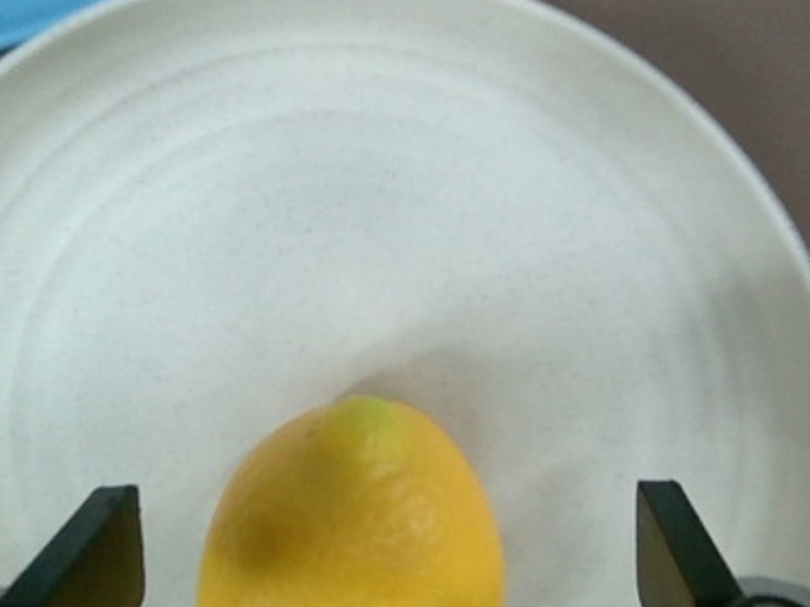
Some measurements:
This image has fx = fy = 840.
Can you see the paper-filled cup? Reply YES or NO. NO
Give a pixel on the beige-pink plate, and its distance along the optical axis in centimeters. <399, 165>, 18.3 cm
